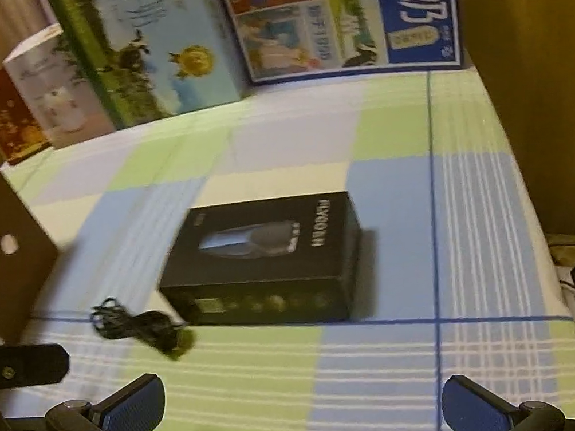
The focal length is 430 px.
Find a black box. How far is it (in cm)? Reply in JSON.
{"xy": [277, 260], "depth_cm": 26.8}
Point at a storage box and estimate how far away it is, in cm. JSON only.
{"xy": [48, 77], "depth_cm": 49.1}
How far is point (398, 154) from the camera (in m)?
0.379
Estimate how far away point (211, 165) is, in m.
0.439
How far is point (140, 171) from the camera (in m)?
0.473
